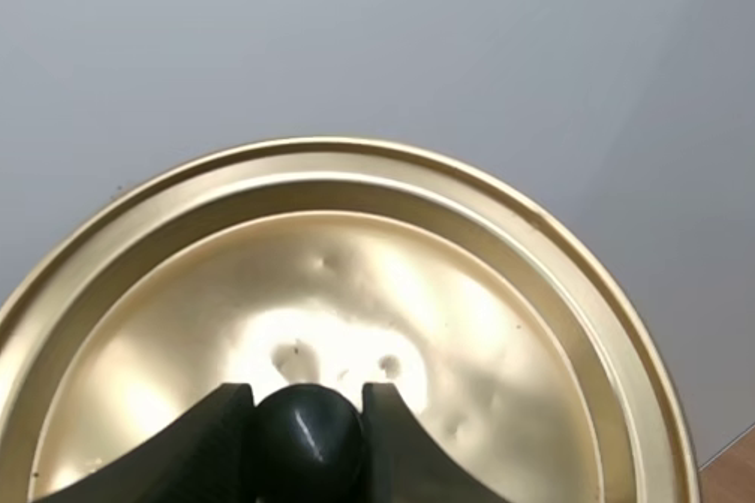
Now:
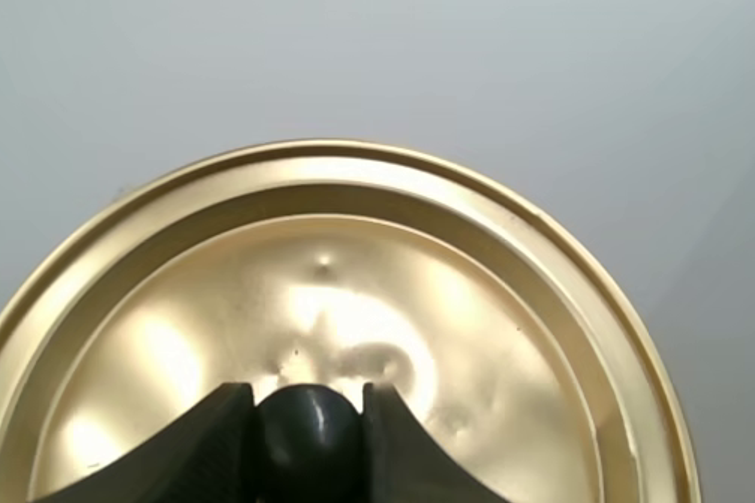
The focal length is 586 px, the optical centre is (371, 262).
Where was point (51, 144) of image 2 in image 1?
out of view
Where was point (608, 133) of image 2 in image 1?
out of view
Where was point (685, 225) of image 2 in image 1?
out of view
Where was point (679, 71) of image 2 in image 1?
out of view
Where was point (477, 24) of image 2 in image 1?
out of view
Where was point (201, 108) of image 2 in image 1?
out of view
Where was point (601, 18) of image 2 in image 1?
out of view
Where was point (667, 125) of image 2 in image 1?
out of view
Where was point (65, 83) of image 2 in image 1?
out of view
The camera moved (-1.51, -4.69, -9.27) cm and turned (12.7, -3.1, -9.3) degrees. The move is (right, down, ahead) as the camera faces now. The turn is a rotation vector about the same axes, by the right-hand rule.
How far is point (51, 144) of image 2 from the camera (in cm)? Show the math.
Same point in image 1: out of view, so can't triangulate
Estimated depth ≈ 42.0 cm
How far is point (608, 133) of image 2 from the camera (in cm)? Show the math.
Same point in image 1: out of view, so can't triangulate
Estimated depth ≈ 49.2 cm
